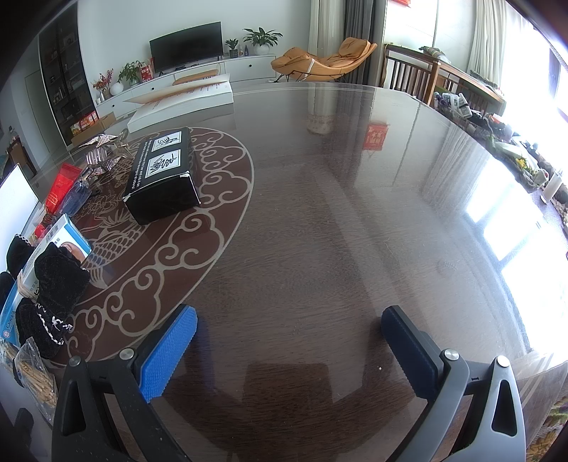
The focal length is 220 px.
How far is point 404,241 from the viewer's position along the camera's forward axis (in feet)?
0.468

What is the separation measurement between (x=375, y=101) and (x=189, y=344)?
48.1 centimetres

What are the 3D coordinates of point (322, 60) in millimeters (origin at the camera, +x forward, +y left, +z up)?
(1483, -326, 1698)

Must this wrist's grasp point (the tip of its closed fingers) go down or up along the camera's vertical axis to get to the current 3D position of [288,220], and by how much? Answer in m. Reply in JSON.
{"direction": "up", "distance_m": 0.053}

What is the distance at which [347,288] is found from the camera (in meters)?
0.123

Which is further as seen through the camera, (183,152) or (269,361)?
(183,152)

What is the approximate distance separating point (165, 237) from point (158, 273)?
0.030 m

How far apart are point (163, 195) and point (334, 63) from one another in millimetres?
2052

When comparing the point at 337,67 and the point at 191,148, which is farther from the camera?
the point at 337,67

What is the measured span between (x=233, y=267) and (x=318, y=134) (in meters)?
0.191

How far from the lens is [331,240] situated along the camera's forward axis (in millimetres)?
143

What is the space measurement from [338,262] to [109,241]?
18.6cm

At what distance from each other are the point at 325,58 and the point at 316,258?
225.3 cm

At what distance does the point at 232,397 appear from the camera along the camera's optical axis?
0.086 meters

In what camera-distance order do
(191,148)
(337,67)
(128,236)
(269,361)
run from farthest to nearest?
(337,67)
(191,148)
(128,236)
(269,361)

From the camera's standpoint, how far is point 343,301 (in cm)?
11.8

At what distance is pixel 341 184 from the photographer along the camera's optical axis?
178 millimetres

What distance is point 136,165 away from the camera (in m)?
0.149

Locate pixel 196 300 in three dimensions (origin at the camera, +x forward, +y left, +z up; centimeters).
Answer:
(11.7, 5.3, -3.3)

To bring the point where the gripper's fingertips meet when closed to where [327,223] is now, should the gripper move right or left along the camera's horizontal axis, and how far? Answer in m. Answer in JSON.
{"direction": "right", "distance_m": 0.027}

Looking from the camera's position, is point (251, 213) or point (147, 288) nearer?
point (147, 288)

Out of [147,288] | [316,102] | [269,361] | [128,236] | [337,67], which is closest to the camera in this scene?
[269,361]

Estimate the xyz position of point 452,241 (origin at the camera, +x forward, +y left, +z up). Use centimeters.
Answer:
(14.3, -13.6, 0.2)

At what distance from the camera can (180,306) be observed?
0.329ft

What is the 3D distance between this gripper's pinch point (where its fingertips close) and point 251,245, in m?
0.045

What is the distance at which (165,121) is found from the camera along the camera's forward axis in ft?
0.964

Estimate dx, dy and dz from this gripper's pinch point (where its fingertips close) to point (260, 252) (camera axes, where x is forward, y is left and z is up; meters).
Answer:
(0.008, 0.018, 0.031)
